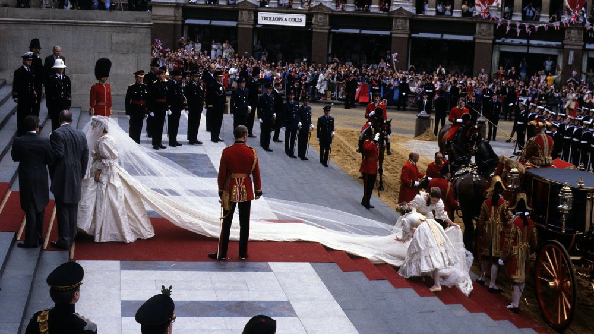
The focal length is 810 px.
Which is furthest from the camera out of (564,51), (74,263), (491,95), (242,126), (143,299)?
(564,51)

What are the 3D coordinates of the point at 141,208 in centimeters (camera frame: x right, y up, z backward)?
(-222, -60, -1155)

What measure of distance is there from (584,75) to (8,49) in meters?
32.3

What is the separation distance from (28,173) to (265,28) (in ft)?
126

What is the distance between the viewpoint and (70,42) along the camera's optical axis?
893 inches

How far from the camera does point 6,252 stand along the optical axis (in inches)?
373

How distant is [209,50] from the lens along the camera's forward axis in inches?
1853

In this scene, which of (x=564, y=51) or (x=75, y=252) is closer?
(x=75, y=252)

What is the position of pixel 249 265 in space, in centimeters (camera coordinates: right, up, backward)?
(-64, -135, -1102)

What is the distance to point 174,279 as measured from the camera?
400 inches

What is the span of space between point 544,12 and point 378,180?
96.7 ft

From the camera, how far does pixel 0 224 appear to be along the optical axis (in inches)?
416

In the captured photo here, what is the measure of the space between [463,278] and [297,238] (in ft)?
8.40

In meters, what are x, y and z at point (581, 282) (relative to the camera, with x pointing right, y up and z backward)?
(4.30, -1.75, -12.25)

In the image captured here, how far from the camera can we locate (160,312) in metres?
5.04

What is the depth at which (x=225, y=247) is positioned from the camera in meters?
11.2

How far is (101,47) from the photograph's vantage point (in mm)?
23078

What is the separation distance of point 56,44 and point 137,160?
1198cm

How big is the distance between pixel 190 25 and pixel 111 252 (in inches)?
1505

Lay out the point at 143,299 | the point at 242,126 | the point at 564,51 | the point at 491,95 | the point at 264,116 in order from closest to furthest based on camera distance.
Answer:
1. the point at 143,299
2. the point at 242,126
3. the point at 264,116
4. the point at 491,95
5. the point at 564,51

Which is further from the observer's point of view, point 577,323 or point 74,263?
point 577,323

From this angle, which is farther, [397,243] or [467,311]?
[397,243]

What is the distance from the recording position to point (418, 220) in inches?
439
